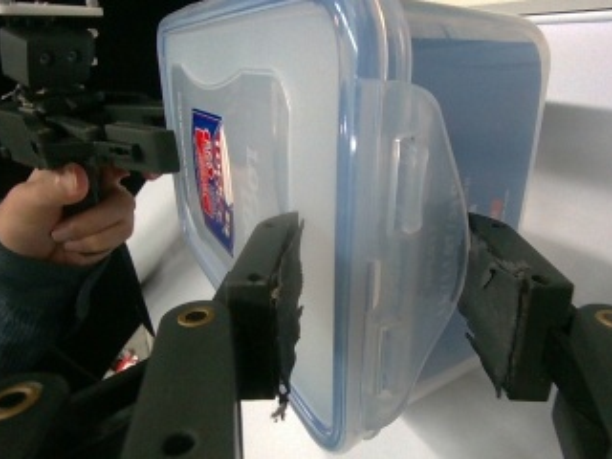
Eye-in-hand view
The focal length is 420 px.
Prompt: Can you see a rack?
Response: No.

